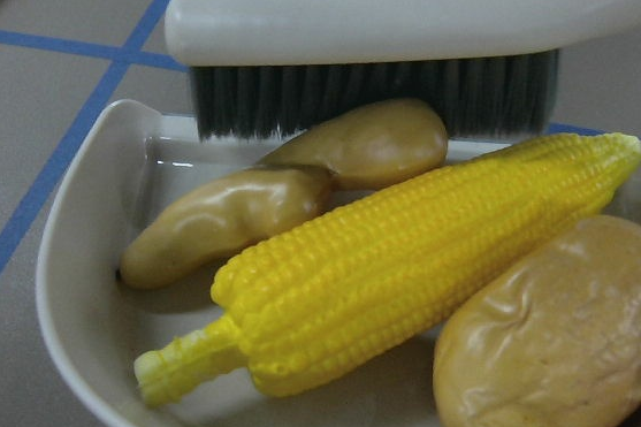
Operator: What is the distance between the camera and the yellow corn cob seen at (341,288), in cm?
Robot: 16 cm or so.
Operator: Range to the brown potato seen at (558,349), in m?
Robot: Somewhere near 0.15 m.
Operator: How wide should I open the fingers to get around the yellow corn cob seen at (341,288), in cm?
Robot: About 5 cm, judging by the image.
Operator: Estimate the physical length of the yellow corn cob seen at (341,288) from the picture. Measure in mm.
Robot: Roughly 202 mm at its longest.
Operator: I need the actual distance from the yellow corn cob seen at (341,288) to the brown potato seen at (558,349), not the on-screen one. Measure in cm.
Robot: It comes to 6 cm.
